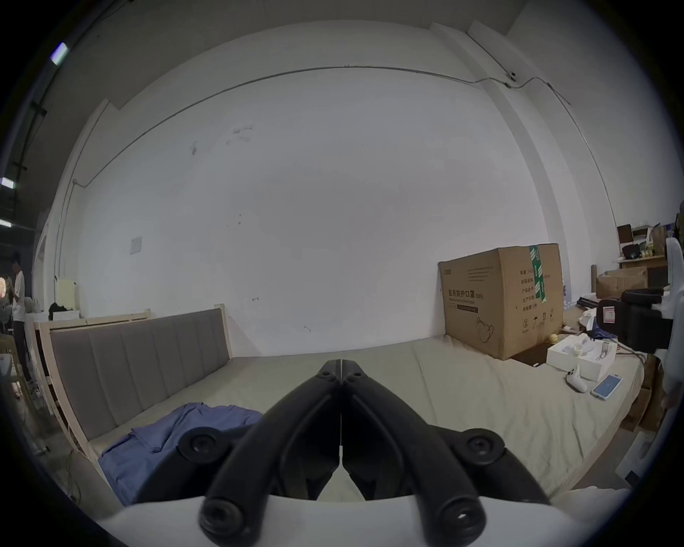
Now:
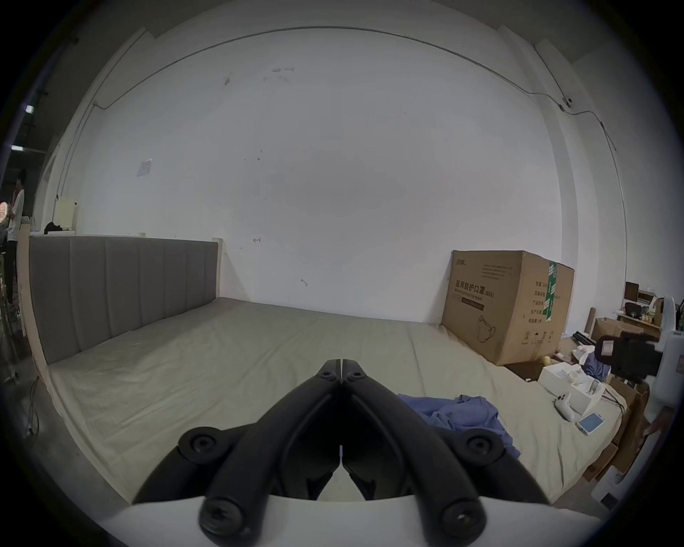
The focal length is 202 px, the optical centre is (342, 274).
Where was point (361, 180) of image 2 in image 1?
[336, 222]
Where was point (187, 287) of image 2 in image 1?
[202, 354]
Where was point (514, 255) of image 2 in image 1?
[492, 254]
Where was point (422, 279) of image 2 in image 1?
[416, 298]
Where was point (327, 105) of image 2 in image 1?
[289, 158]
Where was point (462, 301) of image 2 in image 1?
[458, 308]
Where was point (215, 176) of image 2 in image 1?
[204, 245]
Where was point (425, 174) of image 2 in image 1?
[394, 199]
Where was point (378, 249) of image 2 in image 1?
[367, 282]
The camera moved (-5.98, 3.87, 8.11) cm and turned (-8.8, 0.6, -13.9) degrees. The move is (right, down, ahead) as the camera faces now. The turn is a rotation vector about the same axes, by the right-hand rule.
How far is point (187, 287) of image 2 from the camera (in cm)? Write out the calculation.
Match in image 1: (202, 354)
Lens distortion: too large to triangulate
Estimated depth ≈ 85.1 cm
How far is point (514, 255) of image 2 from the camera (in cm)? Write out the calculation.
Match in image 1: (492, 254)
Lens distortion: too large to triangulate
Estimated depth ≈ 64.9 cm
